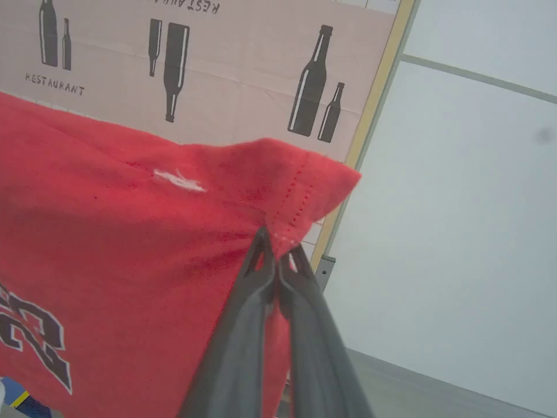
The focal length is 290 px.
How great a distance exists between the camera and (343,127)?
1.792 ft

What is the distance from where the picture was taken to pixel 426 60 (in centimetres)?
60.2

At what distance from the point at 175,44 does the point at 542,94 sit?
0.75 m

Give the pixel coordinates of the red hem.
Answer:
(301,191)

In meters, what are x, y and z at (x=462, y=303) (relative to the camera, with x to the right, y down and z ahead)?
(0.509, 0.263, 0.803)

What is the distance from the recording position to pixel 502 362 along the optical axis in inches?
33.34

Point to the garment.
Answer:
(69, 220)

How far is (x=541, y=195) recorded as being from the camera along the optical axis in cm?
67.4

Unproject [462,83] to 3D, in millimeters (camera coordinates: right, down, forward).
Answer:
(392, -266, 613)

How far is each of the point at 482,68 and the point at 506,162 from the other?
22.0 cm

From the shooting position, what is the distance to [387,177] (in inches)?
28.11

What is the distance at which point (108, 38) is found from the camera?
0.55 meters

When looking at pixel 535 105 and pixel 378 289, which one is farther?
pixel 378 289

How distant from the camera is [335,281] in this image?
84.7 cm

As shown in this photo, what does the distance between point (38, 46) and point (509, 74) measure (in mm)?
1003

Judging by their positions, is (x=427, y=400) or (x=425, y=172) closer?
(x=425, y=172)

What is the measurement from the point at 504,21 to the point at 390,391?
1.02m

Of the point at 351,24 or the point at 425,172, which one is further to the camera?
the point at 425,172

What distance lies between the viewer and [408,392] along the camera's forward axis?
36.39 inches
